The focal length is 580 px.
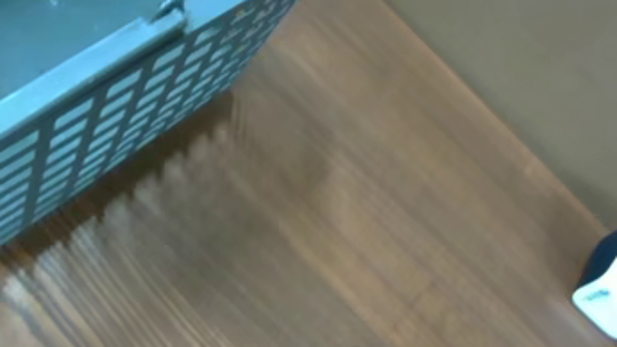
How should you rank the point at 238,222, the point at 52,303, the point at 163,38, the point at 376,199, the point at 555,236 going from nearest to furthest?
the point at 163,38
the point at 52,303
the point at 238,222
the point at 376,199
the point at 555,236

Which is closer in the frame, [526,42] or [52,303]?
[52,303]

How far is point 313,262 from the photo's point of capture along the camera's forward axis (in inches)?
22.90

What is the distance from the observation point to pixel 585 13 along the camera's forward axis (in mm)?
689

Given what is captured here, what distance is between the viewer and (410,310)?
60.4cm

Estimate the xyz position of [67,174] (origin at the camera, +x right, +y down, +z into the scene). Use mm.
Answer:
(-170, 1, 402)

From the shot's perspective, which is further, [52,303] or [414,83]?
[414,83]

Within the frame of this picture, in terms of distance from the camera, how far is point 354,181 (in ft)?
2.14

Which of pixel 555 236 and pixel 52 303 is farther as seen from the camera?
pixel 555 236

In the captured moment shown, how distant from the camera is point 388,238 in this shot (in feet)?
2.08

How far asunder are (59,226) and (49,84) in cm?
28.2

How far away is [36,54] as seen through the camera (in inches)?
20.68

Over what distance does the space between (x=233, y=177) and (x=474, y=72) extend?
40.0 cm

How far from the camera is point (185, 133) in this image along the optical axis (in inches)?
23.17

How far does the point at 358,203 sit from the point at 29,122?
0.44m

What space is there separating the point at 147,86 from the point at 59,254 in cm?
20.1

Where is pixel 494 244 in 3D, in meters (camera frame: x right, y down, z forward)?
(0.221, 0.085, 0.698)

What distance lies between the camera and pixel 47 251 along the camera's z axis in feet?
1.56

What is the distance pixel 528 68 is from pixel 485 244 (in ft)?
0.78

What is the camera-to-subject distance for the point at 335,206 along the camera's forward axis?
62.5 cm

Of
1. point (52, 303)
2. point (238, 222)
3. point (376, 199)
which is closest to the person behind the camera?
point (52, 303)

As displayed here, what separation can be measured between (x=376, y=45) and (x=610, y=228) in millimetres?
402

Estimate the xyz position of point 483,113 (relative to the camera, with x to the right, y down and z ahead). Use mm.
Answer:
(234, -79, 801)
